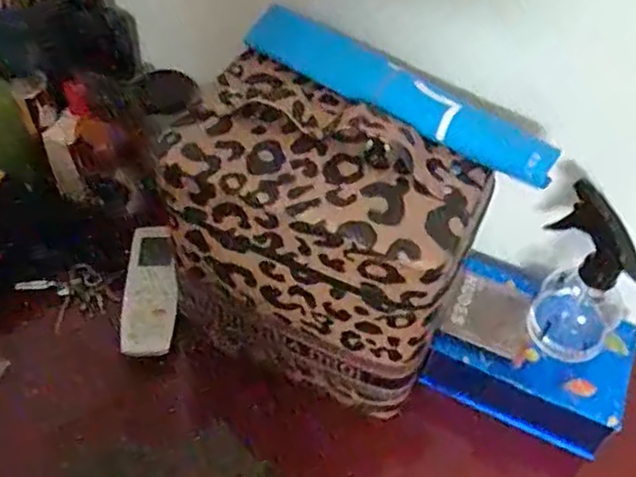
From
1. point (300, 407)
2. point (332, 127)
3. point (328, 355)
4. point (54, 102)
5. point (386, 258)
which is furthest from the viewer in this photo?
point (54, 102)

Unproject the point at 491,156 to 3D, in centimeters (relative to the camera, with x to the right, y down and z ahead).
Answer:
(13.4, -6.3, 51.9)

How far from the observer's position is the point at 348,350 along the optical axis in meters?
0.56

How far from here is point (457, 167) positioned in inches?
19.81

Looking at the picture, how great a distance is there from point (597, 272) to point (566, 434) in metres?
0.16

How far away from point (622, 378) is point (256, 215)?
364 millimetres

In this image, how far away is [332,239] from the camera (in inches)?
18.44

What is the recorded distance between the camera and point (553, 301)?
62.3 cm

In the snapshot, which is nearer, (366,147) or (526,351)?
(366,147)

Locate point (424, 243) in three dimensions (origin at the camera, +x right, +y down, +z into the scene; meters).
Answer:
(0.072, 0.003, 0.457)

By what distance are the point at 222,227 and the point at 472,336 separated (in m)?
0.25

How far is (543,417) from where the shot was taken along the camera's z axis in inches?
23.81

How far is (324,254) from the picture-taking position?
0.47 meters

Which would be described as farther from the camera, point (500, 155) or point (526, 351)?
point (526, 351)

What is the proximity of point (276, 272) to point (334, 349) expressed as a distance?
0.09 m

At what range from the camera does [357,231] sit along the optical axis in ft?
1.52

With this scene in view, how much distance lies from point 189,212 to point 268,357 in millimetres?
183

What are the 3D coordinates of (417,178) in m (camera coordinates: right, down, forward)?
(0.073, -0.045, 0.498)

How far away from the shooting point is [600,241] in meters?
0.54

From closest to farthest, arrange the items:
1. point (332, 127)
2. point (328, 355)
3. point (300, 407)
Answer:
point (332, 127) < point (328, 355) < point (300, 407)

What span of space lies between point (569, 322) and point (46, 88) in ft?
1.87

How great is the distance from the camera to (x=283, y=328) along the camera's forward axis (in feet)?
1.91
